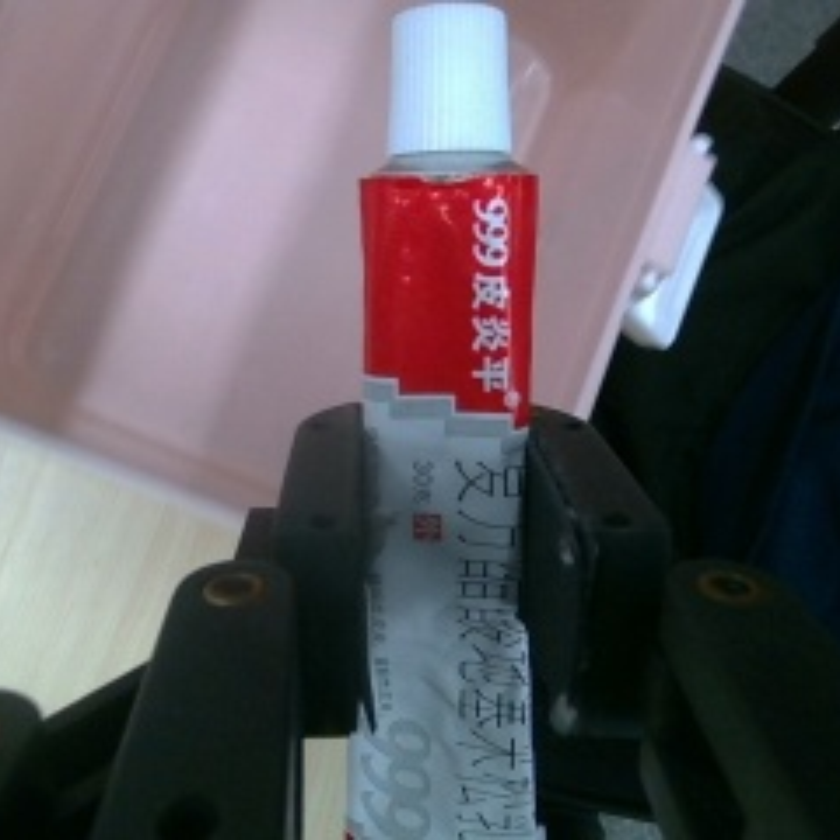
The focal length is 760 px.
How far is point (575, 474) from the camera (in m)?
0.086
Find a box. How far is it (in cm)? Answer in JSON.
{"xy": [75, 190], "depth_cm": 26.9}
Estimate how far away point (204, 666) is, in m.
0.061
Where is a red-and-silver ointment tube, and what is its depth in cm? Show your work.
Pixel: (442, 761)
Edges: (365, 421), (526, 421)
Apparent size = 526 - 365 = 161 px
Real size ≈ 2.0 cm
Depth = focal length × real size / apparent size = 760 × 2.0 / 161 = 9.4 cm
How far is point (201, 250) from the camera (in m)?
0.281
